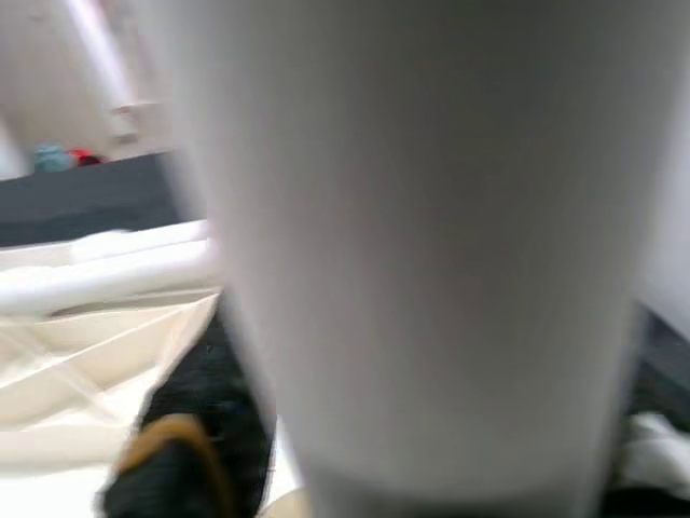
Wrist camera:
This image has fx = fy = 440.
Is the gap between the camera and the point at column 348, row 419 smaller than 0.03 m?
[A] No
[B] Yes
[A] No
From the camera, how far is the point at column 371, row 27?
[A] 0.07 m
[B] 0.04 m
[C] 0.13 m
[B] 0.04 m
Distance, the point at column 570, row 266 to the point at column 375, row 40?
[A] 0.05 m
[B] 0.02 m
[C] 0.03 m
[C] 0.03 m
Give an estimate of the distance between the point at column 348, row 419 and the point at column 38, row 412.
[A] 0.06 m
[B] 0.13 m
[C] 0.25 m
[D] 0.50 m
[C] 0.25 m
